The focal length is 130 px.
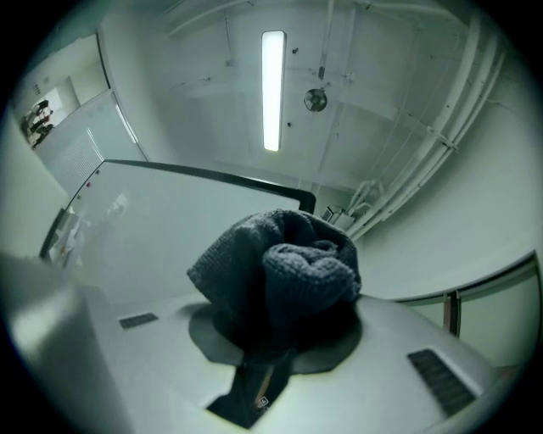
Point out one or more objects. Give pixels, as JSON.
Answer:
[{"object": "ceiling strip light", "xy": [272, 89]}, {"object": "cloth", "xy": [284, 264]}]

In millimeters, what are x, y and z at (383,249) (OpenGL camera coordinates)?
(1642, -506, -1565)

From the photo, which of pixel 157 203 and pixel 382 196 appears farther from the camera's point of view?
pixel 382 196

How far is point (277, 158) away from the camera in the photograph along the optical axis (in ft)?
7.947

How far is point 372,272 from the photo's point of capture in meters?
1.620

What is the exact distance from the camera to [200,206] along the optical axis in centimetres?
18.0

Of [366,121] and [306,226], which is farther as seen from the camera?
[366,121]

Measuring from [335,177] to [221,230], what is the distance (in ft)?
8.364

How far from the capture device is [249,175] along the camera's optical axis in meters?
2.794

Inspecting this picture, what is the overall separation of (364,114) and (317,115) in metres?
0.652

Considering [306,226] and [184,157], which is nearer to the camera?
[306,226]

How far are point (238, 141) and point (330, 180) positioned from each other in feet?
6.585

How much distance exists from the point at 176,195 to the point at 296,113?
83.80 inches

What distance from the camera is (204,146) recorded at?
2.514 metres

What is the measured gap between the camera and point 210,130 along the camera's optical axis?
88.68 inches

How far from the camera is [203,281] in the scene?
0.060 meters

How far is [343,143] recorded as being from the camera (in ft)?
5.621

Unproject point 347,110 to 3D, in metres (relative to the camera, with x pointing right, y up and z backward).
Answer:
(0.969, 1.427, -1.295)
